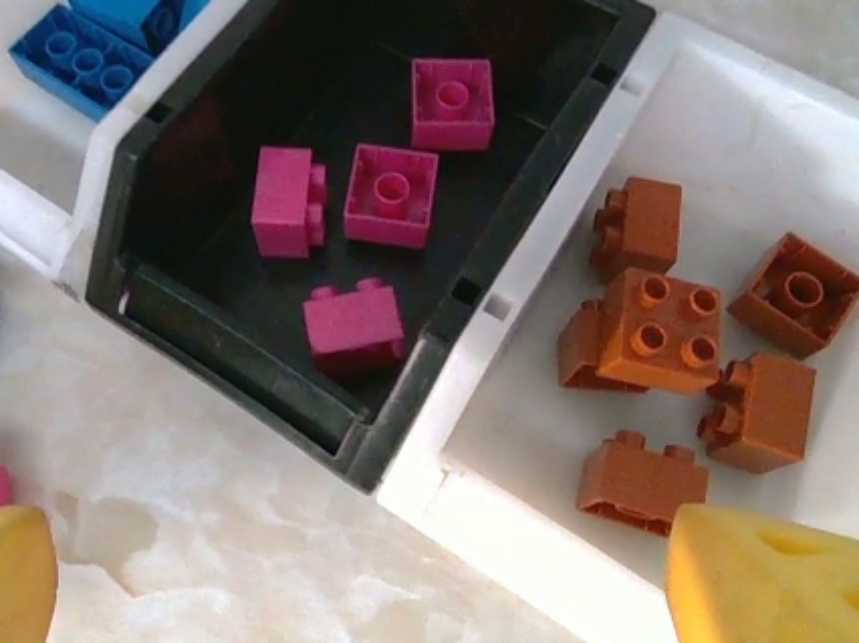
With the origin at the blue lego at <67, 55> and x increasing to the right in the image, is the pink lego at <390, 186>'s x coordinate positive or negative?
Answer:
Positive
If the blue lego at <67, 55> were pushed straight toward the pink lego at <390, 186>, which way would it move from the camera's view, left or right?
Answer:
Right
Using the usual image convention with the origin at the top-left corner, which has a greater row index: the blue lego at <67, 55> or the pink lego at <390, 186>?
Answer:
The pink lego
